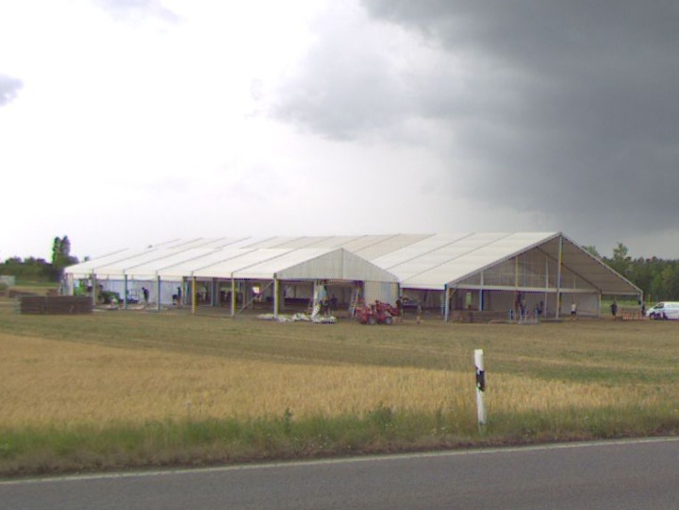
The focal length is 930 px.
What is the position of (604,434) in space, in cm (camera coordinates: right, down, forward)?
(310, 202, 1051)

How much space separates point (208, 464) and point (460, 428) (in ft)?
10.4

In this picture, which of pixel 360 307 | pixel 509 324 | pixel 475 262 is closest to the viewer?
pixel 509 324

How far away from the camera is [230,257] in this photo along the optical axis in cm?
7378

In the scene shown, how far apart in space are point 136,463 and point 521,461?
357 cm

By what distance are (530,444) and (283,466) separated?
2.87 meters

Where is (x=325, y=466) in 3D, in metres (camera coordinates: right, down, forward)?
(-0.11, 1.87, 8.65)

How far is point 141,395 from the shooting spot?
14956 millimetres

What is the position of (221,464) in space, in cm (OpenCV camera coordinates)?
(-107, 186, 878)

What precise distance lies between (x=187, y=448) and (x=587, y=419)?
4.81m

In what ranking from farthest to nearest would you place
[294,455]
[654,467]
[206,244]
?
[206,244] > [294,455] > [654,467]

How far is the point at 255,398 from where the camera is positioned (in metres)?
15.2

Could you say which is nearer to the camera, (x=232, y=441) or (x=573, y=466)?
(x=573, y=466)

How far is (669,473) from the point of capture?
7996 millimetres

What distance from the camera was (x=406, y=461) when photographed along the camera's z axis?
8786 mm

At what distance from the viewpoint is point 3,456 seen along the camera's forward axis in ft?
29.0

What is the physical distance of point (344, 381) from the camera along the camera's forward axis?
692 inches

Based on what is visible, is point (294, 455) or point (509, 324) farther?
point (509, 324)

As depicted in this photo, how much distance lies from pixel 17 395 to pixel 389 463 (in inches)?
306

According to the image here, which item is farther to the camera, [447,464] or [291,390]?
[291,390]

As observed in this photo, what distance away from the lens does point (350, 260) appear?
7183cm

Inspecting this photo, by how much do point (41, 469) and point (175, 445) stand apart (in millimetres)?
1264

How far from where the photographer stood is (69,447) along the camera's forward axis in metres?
9.08
